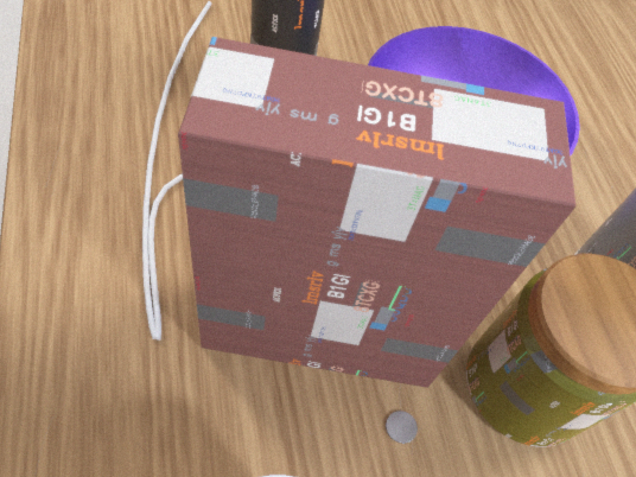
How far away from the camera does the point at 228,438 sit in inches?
15.10

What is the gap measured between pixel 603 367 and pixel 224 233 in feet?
0.674

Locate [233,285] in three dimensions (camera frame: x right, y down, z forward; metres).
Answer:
(-0.047, 0.026, 0.332)

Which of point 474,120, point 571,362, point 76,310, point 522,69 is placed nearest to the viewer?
point 474,120

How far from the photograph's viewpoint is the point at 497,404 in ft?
1.259

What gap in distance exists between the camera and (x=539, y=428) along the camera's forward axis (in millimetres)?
372

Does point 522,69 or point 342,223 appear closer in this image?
point 342,223

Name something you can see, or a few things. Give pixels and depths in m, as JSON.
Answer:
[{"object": "coin", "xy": [401, 427], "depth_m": 0.399}, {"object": "jar", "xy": [572, 350], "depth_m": 0.317}, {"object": "box", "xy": [361, 208], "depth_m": 0.259}]

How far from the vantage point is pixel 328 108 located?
25.2 cm

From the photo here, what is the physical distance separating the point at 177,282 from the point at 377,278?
0.618 ft

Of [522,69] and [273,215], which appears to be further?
[522,69]

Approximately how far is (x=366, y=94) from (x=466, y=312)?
0.434 feet

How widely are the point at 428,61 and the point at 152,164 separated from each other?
27.3 centimetres

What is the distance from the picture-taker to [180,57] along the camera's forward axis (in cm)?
56.1

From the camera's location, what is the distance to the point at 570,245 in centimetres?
50.1

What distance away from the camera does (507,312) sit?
36.9 centimetres

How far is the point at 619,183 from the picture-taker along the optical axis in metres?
0.545

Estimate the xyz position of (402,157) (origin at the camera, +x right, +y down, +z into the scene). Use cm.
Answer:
(3.4, -3.2, 24.2)
